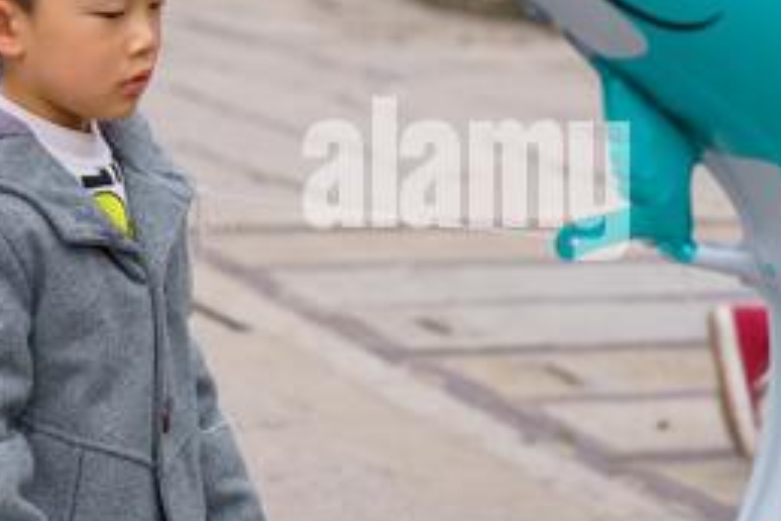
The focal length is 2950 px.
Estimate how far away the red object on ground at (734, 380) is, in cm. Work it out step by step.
Endpoints: (739, 302), (739, 455)
Physical size ≈ 28.1 cm
Size in the image = 455 - 302 = 153 px
Depth = focal length · physical size / size in the image = 2950 · 28.1 / 153 = 541.8 cm
